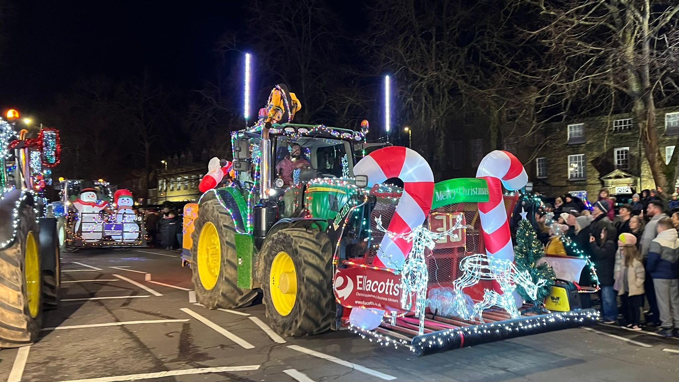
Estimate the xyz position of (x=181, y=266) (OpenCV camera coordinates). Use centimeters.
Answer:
(-423, 201, 1530)

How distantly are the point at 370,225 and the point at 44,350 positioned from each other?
4.10m

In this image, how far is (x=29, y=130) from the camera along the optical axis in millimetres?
8773

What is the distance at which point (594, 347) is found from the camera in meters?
6.83

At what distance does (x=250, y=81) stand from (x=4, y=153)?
3.57 meters

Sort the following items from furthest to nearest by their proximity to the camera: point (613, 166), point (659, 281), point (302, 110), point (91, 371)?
point (613, 166)
point (302, 110)
point (659, 281)
point (91, 371)

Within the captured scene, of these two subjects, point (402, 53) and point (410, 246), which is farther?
point (402, 53)

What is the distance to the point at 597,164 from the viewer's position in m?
33.5

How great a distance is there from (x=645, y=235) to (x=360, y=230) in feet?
13.8

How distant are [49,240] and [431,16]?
633 inches

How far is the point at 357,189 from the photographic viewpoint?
277 inches

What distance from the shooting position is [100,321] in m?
8.31

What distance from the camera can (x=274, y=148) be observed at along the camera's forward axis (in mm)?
8180

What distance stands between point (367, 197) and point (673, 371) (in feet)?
11.9

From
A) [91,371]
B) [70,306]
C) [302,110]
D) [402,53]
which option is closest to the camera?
[91,371]

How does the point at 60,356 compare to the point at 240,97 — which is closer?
the point at 60,356

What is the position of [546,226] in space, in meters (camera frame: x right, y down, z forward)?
(3.22, 0.56, 8.90)

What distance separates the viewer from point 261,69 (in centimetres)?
2489

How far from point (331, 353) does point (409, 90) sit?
15594 millimetres

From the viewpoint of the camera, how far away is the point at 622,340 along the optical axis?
721 cm

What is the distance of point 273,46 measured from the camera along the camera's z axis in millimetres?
24734

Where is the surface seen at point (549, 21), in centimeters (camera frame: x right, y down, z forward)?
(524, -422, 1428)

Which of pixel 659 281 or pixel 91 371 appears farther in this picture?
pixel 659 281
